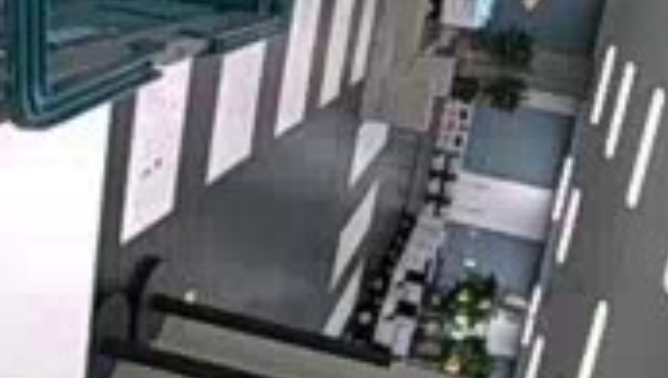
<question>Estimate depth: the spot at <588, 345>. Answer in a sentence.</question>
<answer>The picture puts the spot at <588, 345> at a depth of 9.20 metres.</answer>
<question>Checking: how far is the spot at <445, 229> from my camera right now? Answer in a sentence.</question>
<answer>The distance between the camera and the spot at <445, 229> comes out to 13.17 metres.</answer>
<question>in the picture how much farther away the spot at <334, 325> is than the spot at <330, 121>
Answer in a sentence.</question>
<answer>The spot at <334, 325> is more remote from the camera than the spot at <330, 121> by 2.48 metres.</answer>
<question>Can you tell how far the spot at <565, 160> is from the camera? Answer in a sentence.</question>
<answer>The picture puts the spot at <565, 160> at a depth of 12.54 metres.</answer>
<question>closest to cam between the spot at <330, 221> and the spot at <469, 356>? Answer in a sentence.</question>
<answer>Looking at the spot at <330, 221> and the spot at <469, 356>, what sits nearer the lens is the spot at <330, 221>.</answer>
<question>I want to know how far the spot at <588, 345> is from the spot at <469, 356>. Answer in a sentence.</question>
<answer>distance from the spot at <588, 345> to the spot at <469, 356> is roughly 2.03 metres</answer>
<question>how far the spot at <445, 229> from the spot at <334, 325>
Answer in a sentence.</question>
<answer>distance from the spot at <445, 229> to the spot at <334, 325> is roughly 5.42 metres</answer>
